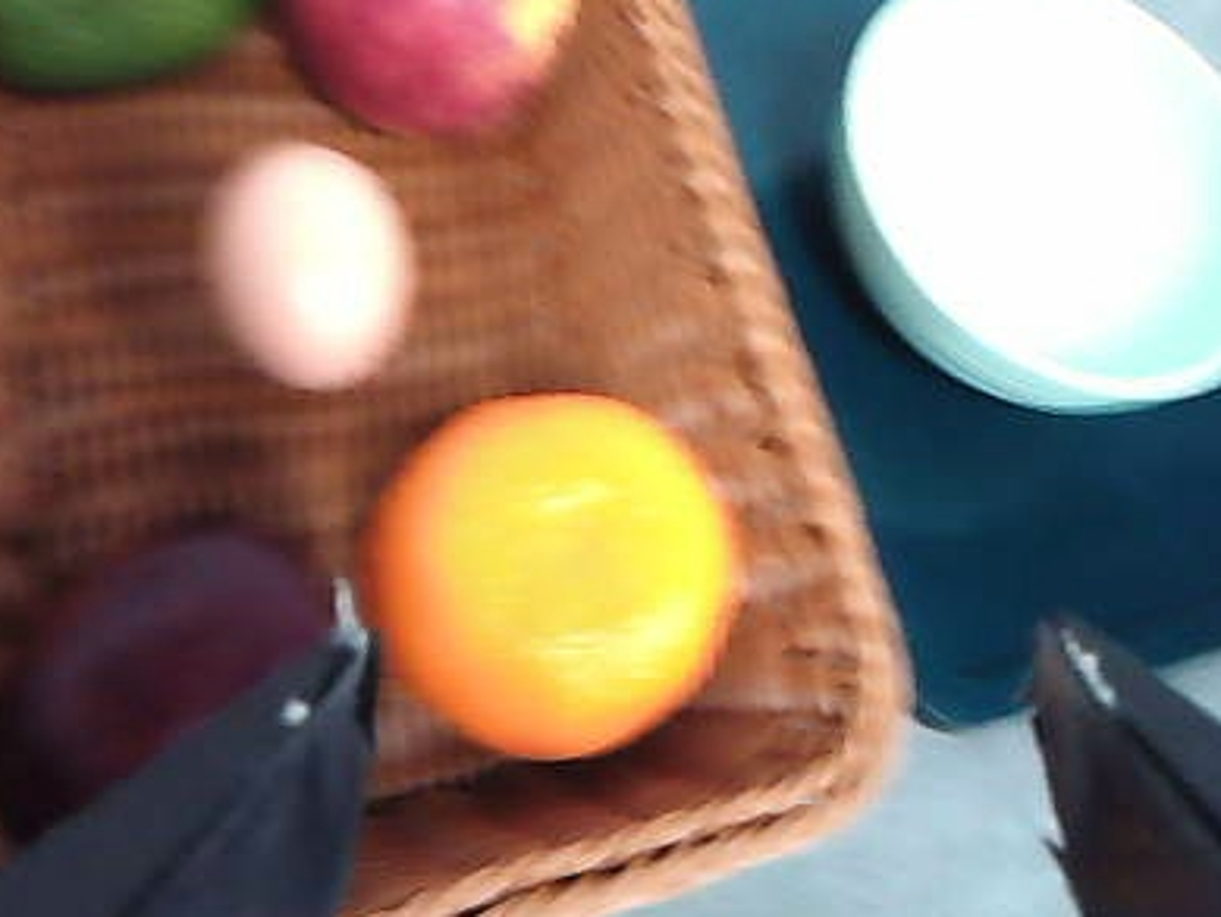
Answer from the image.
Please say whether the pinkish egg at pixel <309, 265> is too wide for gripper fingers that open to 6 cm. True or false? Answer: false
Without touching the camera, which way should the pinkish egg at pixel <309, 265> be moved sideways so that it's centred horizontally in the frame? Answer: right
